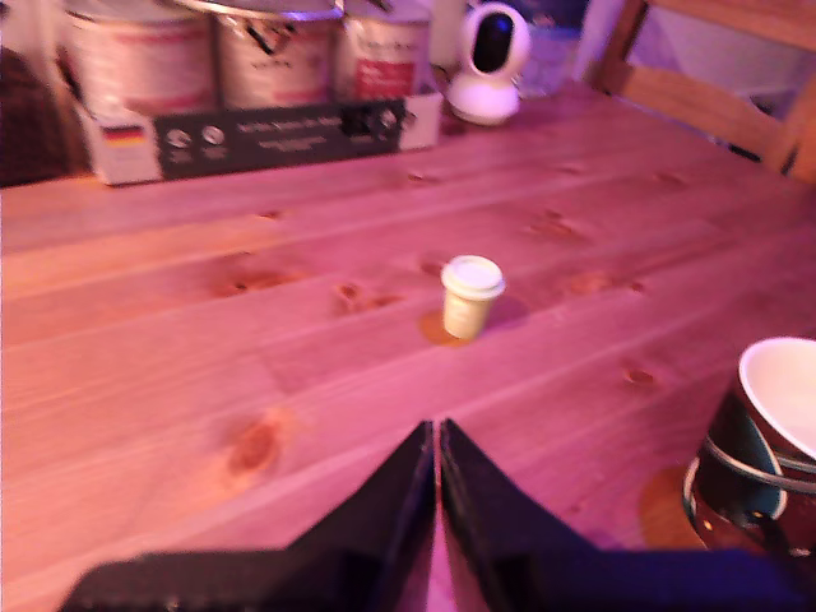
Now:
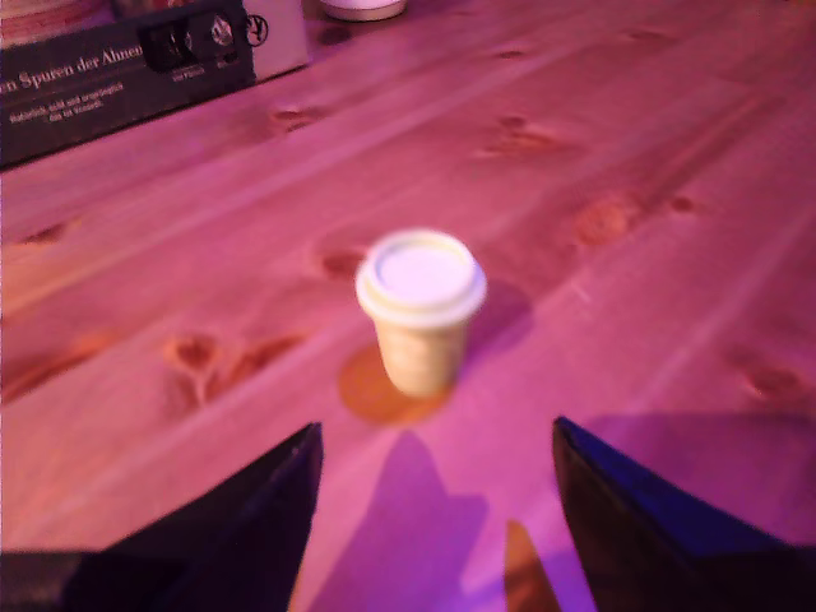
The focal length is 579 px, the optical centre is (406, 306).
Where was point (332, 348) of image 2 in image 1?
[418, 306]
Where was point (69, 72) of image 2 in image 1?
[299, 125]
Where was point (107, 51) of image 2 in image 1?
[322, 118]
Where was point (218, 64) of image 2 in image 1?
[380, 137]
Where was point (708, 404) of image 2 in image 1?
[601, 377]
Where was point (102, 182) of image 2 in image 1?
[302, 193]
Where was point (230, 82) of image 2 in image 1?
[382, 148]
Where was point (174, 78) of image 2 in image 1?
[352, 140]
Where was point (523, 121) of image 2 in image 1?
[560, 216]
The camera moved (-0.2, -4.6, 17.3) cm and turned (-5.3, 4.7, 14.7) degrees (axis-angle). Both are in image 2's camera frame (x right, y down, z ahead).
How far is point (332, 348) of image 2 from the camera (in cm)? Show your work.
Match in image 1: (418, 306)
Lens distortion: small
With the camera's turn undone = (418, 306) rotated by (5.3, -4.7, -14.7) degrees = (364, 256)
Parallax in y = 256 - 348 = -92 px
Pixels from centre = 256 - 306 = -50 px
Depth = (focal length · move down - pixels from centre · move ahead) / parallax = (579 · (-4.6) - (-50) · 17.3) / (-92) = (-2663.4 - (-865)) / (-92) = -1798.4 / (-92) = 19.5 cm
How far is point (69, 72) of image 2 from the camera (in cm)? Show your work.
Match in image 1: (299, 125)
Lens distortion: small
With the camera's turn undone = (299, 125) rotated by (5.3, -4.7, -14.7) degrees = (193, 102)
Parallax in x = 193 - 69 = 124 px
Pixels from centre = 193 - 406 = -213 px
Depth = (focal length · move right - pixels from centre · move ahead) / parallax = (579 · (-0.2) - (-213) · 17.3) / 124 = (-115.8 - (-3684.9)) / 124 = 3569.1 / 124 = 28.8 cm
